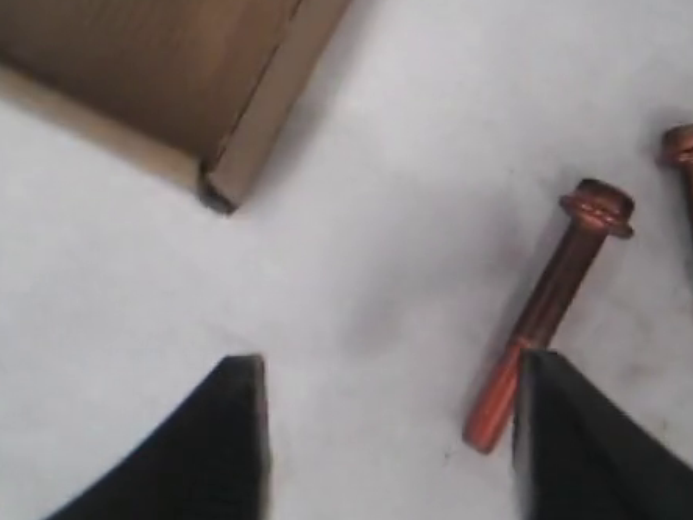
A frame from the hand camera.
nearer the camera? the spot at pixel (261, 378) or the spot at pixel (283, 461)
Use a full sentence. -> Between the spot at pixel (283, 461) and the spot at pixel (261, 378), the nearer to the camera turns out to be the spot at pixel (261, 378).
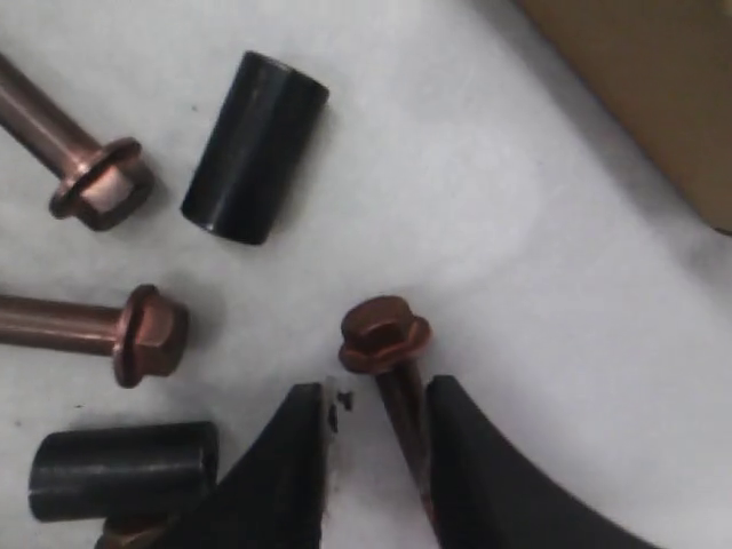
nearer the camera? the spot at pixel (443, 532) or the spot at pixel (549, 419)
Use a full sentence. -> Between the spot at pixel (549, 419) and the spot at pixel (443, 532), the nearer to the camera turns out to be the spot at pixel (443, 532).
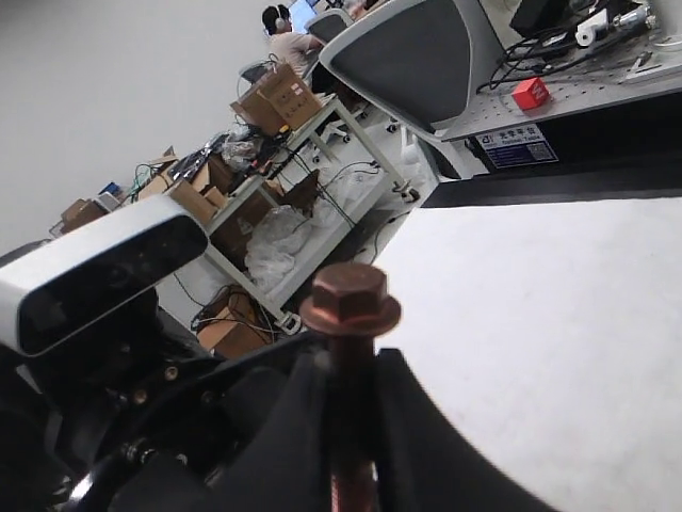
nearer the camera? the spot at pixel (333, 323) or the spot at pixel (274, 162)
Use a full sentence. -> Between the spot at pixel (274, 162) and the spot at pixel (333, 323), the nearer to the camera turns out to be the spot at pixel (333, 323).
